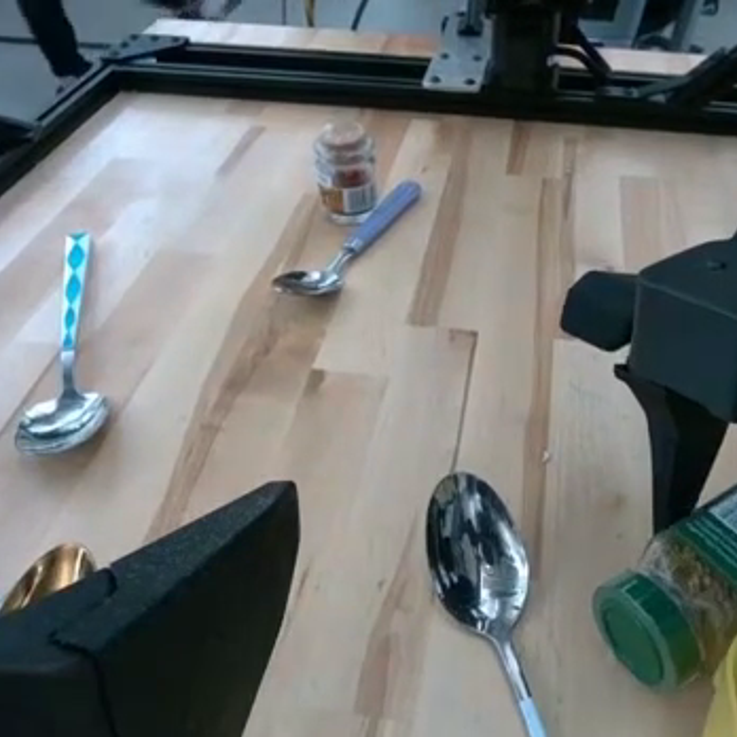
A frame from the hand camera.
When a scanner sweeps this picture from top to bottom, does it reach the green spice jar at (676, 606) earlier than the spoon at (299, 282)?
no
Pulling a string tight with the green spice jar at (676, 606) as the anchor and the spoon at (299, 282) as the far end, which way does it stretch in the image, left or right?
left
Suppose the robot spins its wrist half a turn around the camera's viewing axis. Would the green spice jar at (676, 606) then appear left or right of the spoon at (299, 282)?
left
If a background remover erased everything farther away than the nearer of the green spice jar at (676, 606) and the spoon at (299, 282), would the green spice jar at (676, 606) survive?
yes
